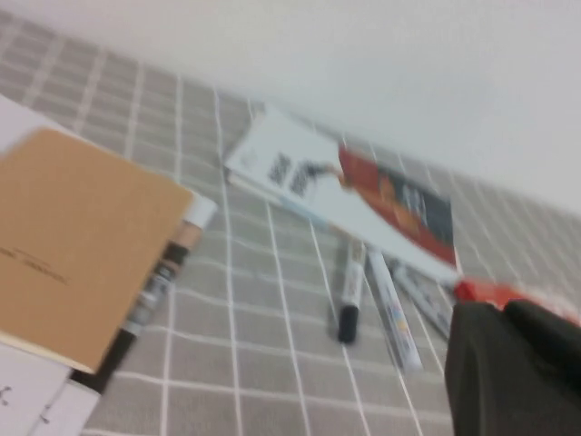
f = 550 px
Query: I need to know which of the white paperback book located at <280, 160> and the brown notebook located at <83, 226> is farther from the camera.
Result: white paperback book
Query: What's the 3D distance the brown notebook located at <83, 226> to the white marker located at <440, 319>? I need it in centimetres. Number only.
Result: 32.4
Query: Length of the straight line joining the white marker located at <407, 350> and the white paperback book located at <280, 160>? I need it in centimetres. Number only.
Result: 27.5
